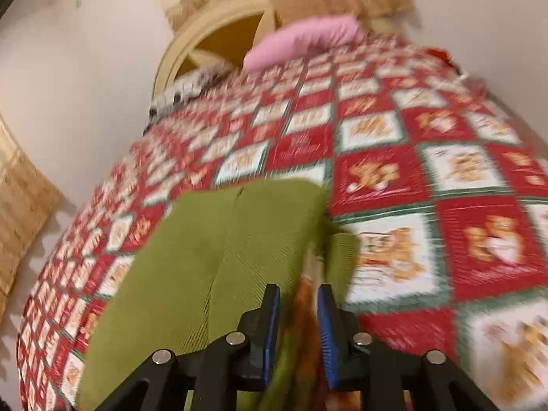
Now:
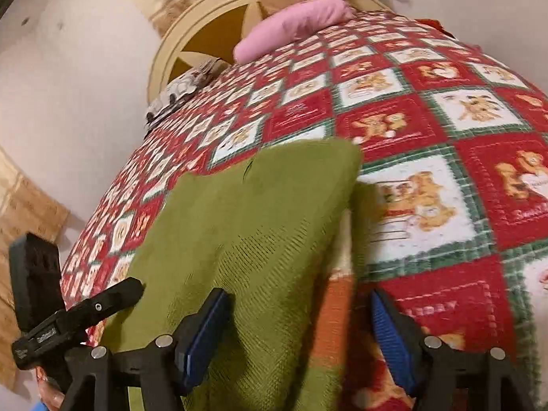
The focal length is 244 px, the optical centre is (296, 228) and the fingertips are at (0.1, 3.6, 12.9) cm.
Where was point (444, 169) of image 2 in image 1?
[422, 227]
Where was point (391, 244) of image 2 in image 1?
[366, 288]
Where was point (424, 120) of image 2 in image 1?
[413, 175]
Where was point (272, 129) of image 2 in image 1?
[275, 158]
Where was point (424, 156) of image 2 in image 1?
[407, 213]
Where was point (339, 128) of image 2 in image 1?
[337, 172]
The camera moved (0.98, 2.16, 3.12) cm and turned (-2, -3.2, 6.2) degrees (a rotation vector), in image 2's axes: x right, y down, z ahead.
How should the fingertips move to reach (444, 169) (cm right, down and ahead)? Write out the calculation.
Match in image 1: (422, 227)
Lens distortion: too large to triangulate
Depth by eye ≈ 13.6 cm
Right of the camera ≈ 9.8 cm
Down from the camera ≈ -3.9 cm
From the fingertips = (right, down, depth) − fingertips = (9.8, -3.9, 13.6) − (0.1, 3.6, 12.9) = (9.7, -7.5, 0.7) cm
If I closed now, would that point be between the fingertips? no
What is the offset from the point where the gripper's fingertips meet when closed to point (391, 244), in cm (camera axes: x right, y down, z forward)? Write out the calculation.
Match in image 1: (366, 288)
Lens distortion: too large to triangulate
Depth by eye ≈ 12.6 cm
Right of the camera ≈ 5.2 cm
Down from the camera ≈ 0.9 cm
From the fingertips = (right, down, depth) − fingertips = (5.2, 0.9, 12.6) − (0.1, 3.6, 12.9) = (5.1, -2.7, -0.3) cm
If I closed now, would that point be between the fingertips? no
